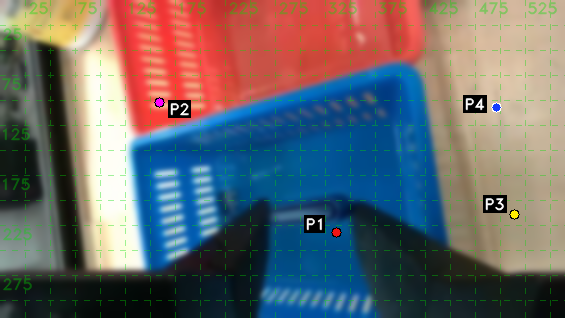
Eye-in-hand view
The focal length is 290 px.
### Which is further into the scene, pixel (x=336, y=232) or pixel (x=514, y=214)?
Pixel (x=336, y=232)

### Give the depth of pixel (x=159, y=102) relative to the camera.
About 170 millimetres

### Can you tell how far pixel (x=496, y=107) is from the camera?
About 129 millimetres

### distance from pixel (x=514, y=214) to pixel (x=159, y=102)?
About 193 millimetres

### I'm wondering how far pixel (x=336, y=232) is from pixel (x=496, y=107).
About 100 millimetres

